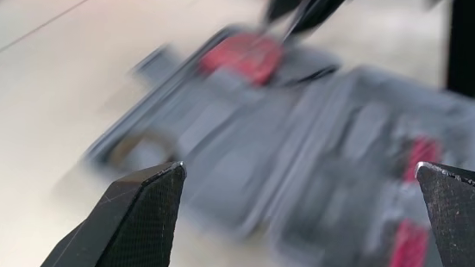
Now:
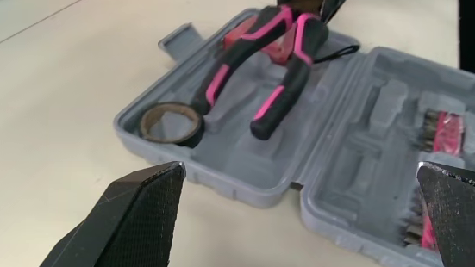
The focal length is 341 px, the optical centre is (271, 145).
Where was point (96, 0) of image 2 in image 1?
[77, 15]
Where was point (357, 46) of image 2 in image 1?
[338, 65]
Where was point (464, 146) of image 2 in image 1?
hidden
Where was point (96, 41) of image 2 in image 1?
[75, 61]
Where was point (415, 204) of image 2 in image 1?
[385, 237]
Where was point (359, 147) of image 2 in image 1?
[333, 176]
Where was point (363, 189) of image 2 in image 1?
[334, 221]
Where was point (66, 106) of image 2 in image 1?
[41, 134]
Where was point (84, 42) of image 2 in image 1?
[63, 62]
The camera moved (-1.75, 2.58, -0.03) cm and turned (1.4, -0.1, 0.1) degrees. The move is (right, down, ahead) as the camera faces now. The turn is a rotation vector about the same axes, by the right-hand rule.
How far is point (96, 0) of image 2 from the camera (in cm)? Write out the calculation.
Match in image 1: (77, 15)
Lens distortion: small
Without the rotation = (77, 15) rotated by (-1.4, 0.1, -0.1) degrees = (79, 25)
Shift in y = 25 - 0 = 25 px
Pixels from centre = 25 - 145 = -120 px
Depth = (focal length * move down - pixels from centre * move ahead) / shift = (341 * 2.58 - (-120) * (-0.03)) / 25 = (879.78 - 3.6) / 25 = 876.18 / 25 = 35.0 cm
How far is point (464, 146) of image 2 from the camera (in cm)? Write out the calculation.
Match in image 1: hidden, so can't triangulate
Estimated depth ~ 23.7 cm
